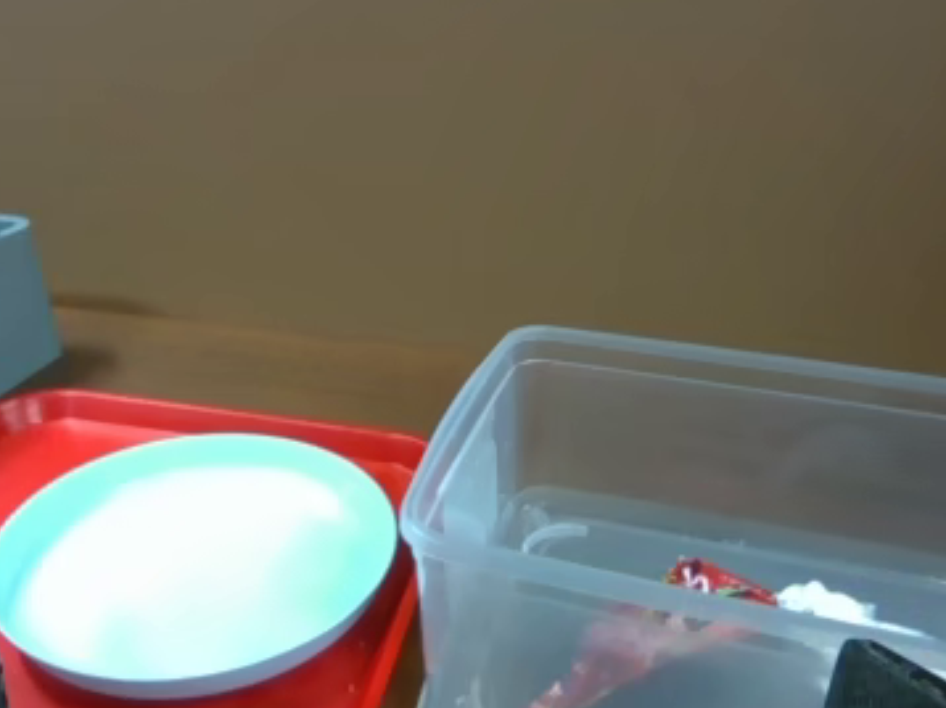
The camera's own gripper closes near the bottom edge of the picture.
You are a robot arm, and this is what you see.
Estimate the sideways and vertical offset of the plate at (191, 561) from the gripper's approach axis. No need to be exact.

11 centimeters left, 18 centimeters down

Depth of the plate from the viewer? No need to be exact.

Roughly 40 centimeters

